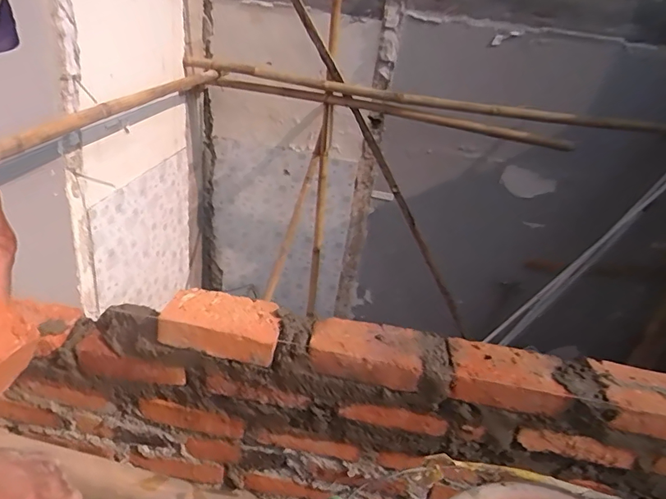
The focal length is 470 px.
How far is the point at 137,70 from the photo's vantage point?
2112 millimetres

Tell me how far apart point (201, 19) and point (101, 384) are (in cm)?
236.7

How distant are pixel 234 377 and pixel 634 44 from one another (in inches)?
97.54

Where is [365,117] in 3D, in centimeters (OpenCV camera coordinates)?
(18.8, -75.5, 268.3)

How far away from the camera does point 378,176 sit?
2818mm

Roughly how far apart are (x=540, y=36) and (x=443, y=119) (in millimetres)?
629

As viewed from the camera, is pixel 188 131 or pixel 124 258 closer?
pixel 124 258

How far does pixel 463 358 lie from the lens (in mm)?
613

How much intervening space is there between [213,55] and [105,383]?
230.9cm

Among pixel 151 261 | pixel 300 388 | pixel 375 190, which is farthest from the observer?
pixel 375 190

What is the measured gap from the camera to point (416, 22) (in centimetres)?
227.9

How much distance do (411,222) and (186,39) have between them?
5.303ft

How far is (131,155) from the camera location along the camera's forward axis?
228.9 centimetres

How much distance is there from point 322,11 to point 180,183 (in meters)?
1.246

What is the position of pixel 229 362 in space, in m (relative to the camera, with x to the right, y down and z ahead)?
(-0.136, 0.148, 0.615)

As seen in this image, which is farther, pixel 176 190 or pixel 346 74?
pixel 176 190

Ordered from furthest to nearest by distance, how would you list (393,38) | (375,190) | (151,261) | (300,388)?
(375,190) > (151,261) > (393,38) > (300,388)

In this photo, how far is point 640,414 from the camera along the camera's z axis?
22.58 inches

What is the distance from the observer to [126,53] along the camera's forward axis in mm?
2046

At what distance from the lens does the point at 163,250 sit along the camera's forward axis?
2777 millimetres

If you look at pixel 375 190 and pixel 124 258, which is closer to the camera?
pixel 124 258

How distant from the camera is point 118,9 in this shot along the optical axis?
196.5 centimetres

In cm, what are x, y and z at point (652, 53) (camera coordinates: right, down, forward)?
(157.5, -96.5, 230.8)
